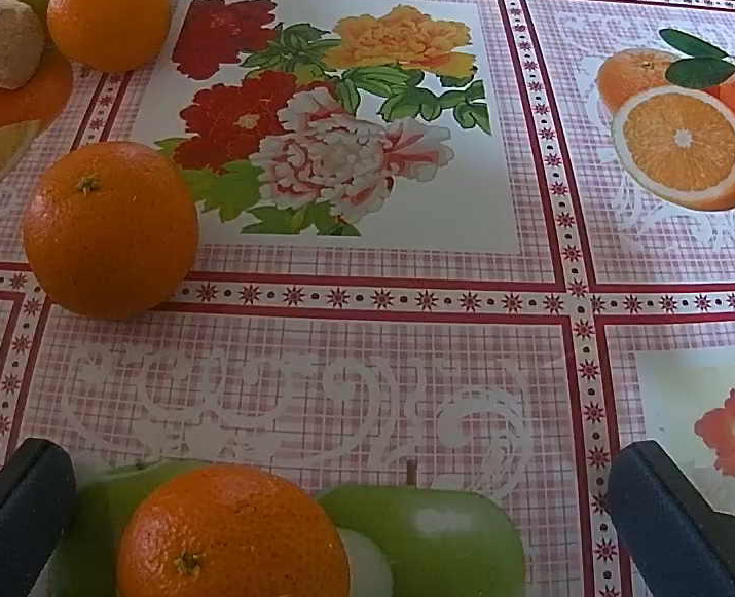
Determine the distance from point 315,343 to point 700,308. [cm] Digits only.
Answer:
8.9
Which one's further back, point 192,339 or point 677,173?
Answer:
point 677,173
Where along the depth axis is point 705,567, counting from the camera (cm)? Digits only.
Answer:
7.5
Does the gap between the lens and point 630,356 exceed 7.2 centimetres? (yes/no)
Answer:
yes
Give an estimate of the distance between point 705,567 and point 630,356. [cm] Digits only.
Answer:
6.0
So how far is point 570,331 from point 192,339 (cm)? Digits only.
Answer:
8.0
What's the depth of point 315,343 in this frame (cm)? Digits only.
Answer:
12.9
